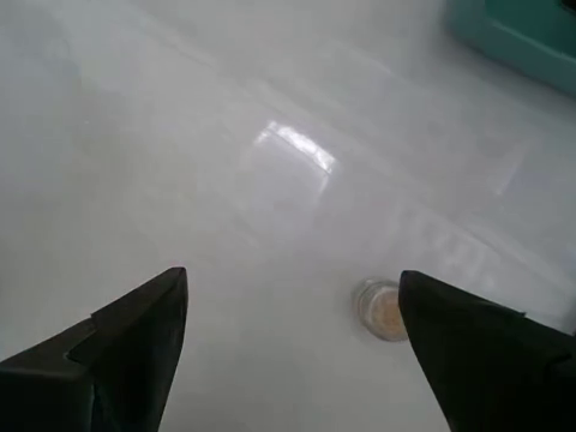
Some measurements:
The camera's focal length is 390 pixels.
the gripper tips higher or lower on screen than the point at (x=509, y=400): higher
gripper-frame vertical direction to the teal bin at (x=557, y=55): up
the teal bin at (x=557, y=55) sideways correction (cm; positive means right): 18.9
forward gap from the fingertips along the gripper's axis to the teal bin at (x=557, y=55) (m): 0.184
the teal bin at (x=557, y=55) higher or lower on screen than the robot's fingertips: higher
